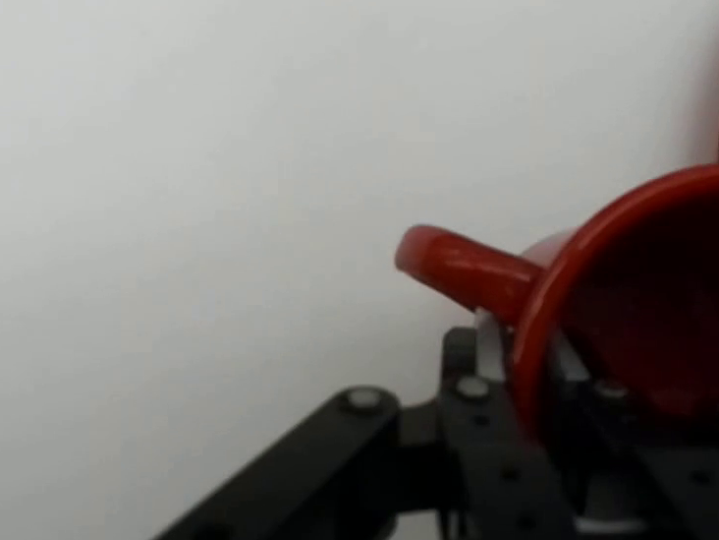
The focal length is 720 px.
Is the camera more than 50 centimetres away from the spot at pixel (338, 168)? Write 1 for yes and 0 for no.
=> 0
Checking: how far is the spot at pixel (214, 51) from my camera right now? No need to be exact. Don't use digits.
=> twenty-six centimetres
Now determine: the spot at pixel (18, 62) or the spot at pixel (565, 516), which is farther from the camera?
=> the spot at pixel (18, 62)
Find the depth of the spot at pixel (182, 408). No need to be exact. Don't use digits.
=> twenty-six centimetres
Tell me the distance from the viewpoint to the spot at pixel (300, 99). No need to be exact. Don't use digits.
=> twenty-six centimetres
From the camera, how far is the spot at pixel (421, 154)? No need to be exact. Don't use digits.
=> twenty-six centimetres
